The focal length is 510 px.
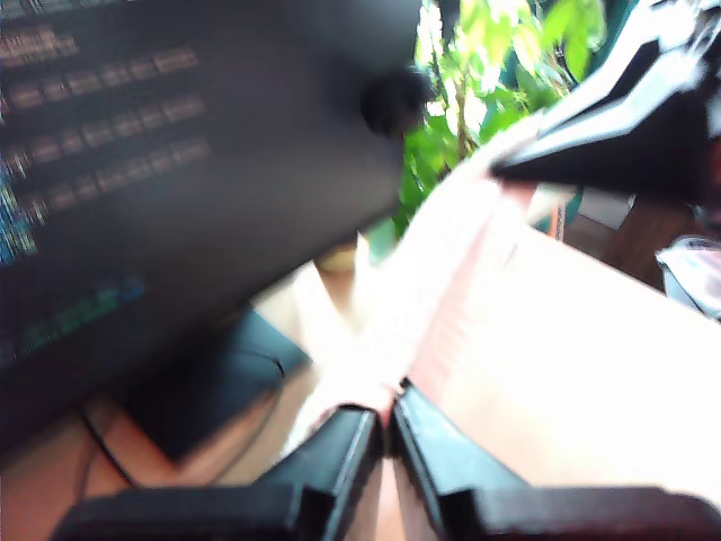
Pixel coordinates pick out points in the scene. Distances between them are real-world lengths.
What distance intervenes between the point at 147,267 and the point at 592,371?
0.520 metres

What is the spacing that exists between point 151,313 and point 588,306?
22.40 inches

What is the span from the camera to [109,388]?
41.3 cm

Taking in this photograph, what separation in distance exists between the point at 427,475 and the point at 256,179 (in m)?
0.377

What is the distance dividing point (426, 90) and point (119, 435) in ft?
1.460

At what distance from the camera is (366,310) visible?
65.5 centimetres

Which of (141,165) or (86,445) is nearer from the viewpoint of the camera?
(141,165)

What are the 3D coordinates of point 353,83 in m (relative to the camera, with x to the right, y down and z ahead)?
(-0.014, -0.175, 0.463)

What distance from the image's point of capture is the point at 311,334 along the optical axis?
61.5cm

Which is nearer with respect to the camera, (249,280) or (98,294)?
(98,294)

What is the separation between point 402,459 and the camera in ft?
0.346

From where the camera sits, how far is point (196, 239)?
40.8 centimetres

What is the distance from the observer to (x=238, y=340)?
0.581 metres

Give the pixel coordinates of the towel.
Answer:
(434, 265)

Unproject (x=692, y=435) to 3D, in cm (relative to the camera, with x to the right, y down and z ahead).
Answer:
(36.8, 18.0, 58.1)

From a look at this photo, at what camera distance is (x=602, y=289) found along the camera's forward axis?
2.438 feet

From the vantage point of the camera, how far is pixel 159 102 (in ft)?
1.091

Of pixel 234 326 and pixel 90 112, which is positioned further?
pixel 234 326
